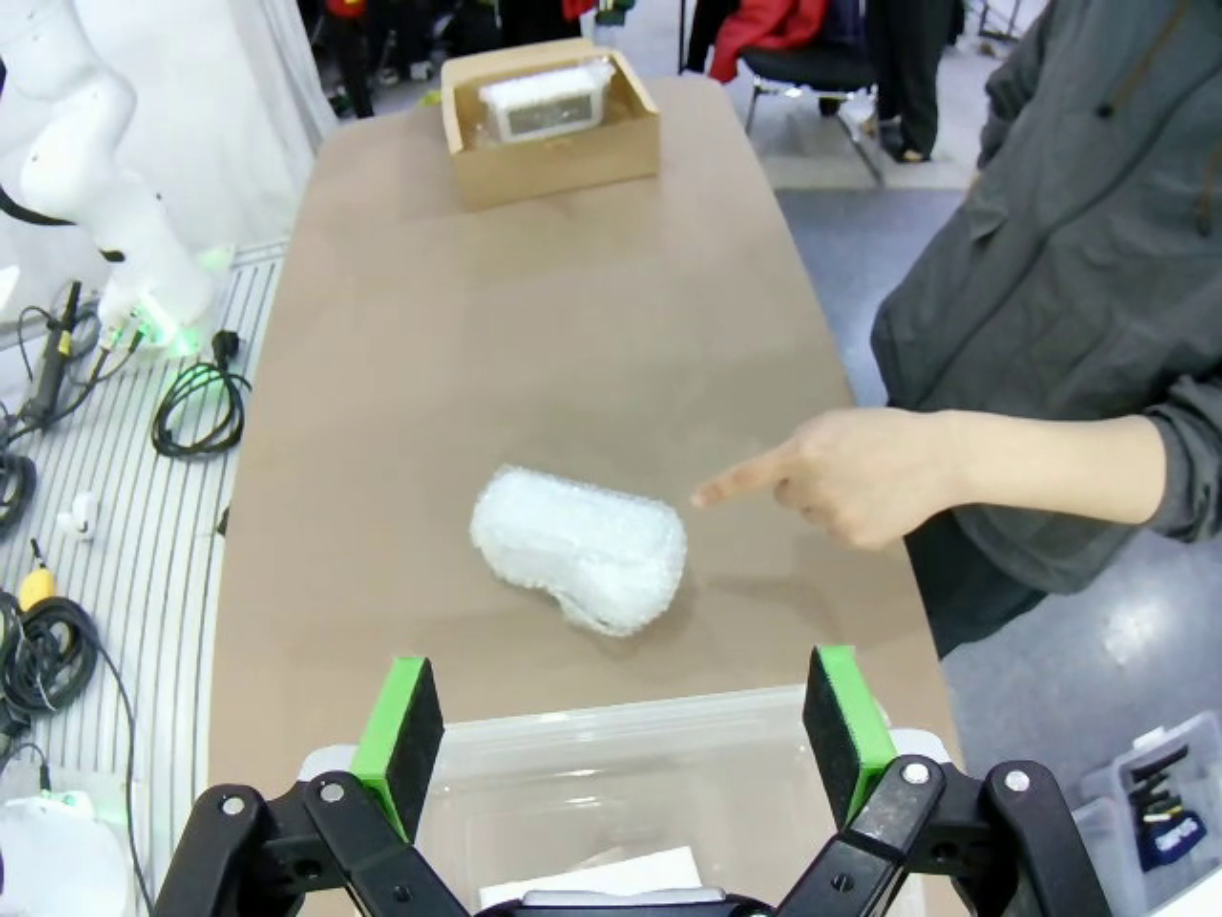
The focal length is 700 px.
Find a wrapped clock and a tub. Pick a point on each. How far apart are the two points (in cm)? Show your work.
Wrapped clock: pixel (577, 545), depth: about 47.0 cm
Tub: pixel (631, 774), depth: about 47.0 cm
Offset in the image plane: about 17.2 cm
Depth offset = 47.0 - 47.0 = 0.0 cm
Distance = sqrt(offset in the image plane^2 + depth offset^2) = sqrt(17.2^2 + 0.0^2) = 17.2 cm
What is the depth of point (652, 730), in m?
0.407
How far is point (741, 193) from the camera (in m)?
0.782
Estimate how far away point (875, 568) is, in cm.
53.8
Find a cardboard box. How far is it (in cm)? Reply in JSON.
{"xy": [556, 170], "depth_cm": 76.1}
